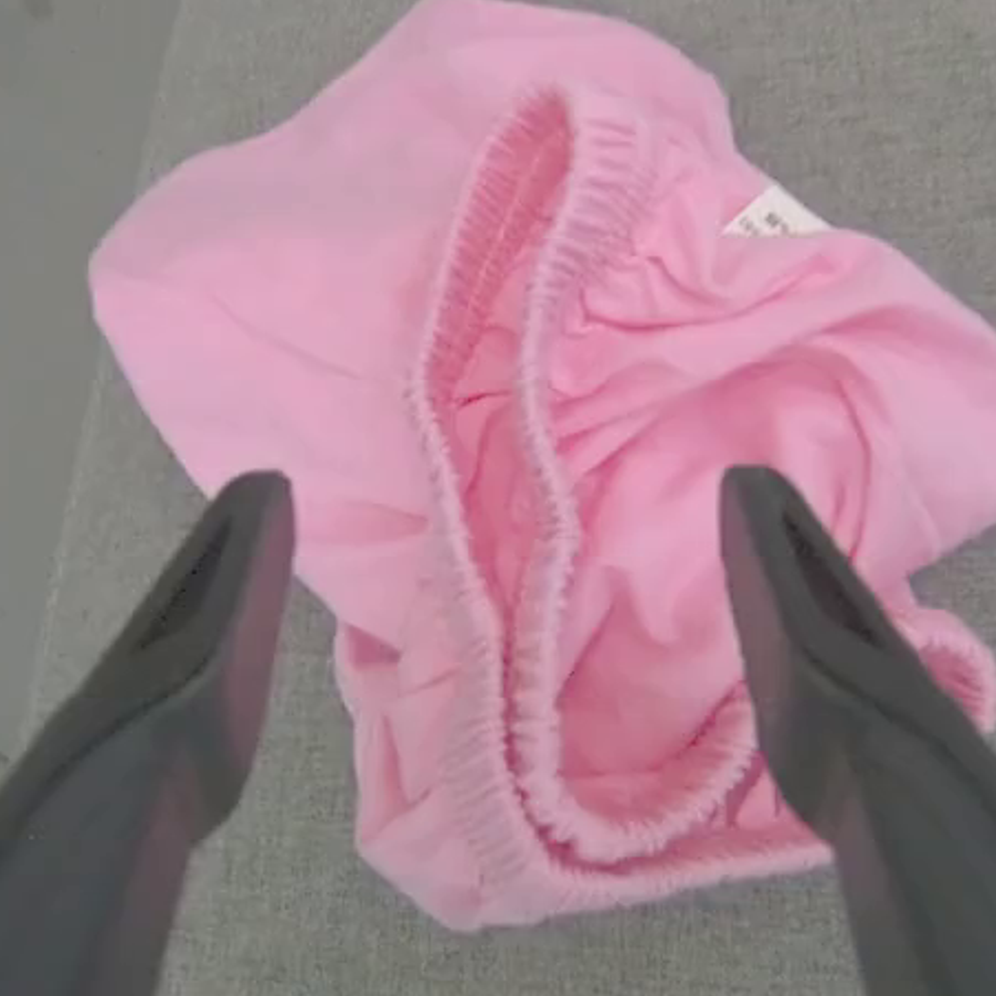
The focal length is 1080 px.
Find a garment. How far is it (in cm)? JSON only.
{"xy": [292, 312], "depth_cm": 20.4}
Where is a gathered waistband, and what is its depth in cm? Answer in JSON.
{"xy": [478, 338], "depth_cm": 17.7}
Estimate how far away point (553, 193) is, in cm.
17.3
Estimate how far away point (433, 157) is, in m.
0.213
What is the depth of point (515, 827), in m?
0.153
